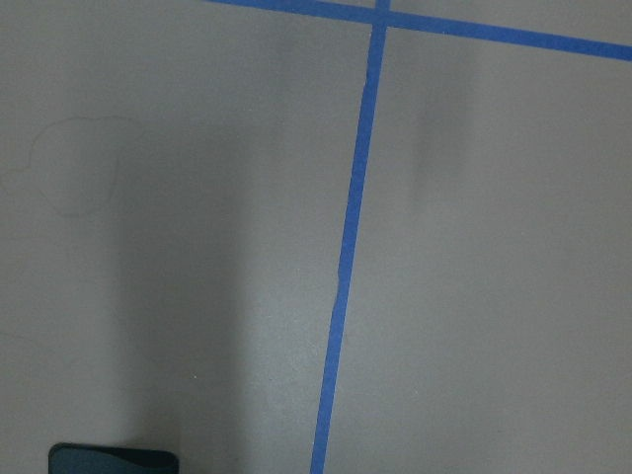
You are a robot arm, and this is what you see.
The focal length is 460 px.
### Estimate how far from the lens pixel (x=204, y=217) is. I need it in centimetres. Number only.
32.2

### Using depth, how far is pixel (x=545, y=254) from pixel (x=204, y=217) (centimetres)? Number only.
24.6

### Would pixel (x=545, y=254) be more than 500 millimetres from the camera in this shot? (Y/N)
N

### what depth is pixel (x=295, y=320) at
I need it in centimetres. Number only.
33.2

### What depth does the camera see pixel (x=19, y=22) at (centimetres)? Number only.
30.4

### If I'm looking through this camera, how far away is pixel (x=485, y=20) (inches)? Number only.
12.1

